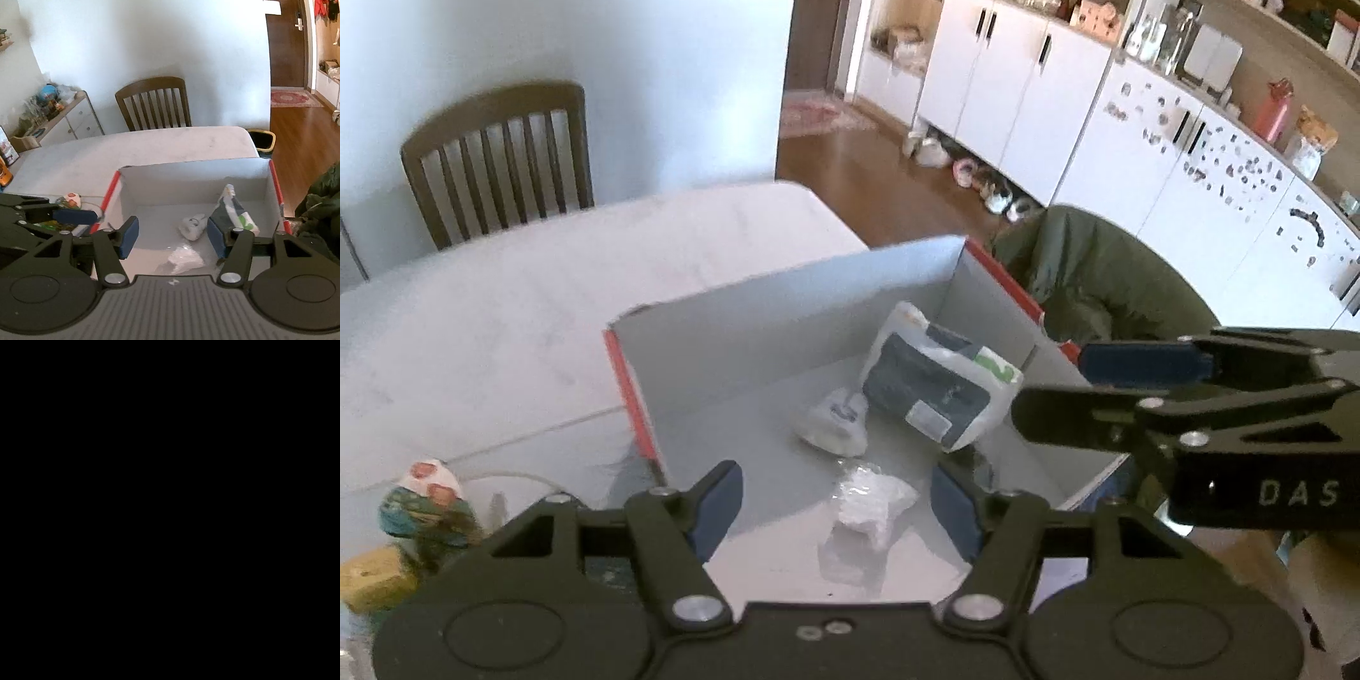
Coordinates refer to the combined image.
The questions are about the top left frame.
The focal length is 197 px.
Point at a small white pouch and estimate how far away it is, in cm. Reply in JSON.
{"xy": [192, 226], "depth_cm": 32.5}
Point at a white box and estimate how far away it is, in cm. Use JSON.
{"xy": [196, 179], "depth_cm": 34.5}
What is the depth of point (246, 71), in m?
1.012
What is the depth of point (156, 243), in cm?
32.6
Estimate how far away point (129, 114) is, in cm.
120.8
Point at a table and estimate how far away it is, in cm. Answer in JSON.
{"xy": [149, 145], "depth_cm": 58.2}
